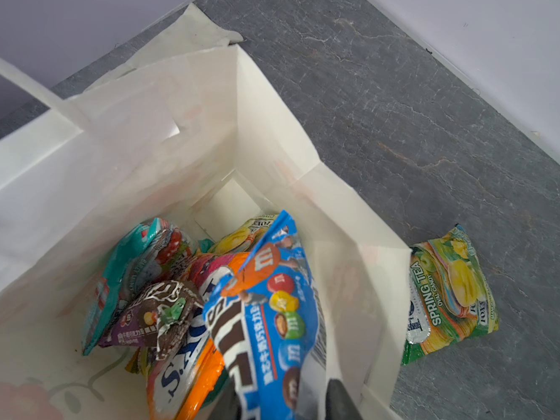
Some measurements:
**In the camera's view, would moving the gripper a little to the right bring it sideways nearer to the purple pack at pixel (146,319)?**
no

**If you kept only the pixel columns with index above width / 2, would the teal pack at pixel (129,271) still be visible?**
no

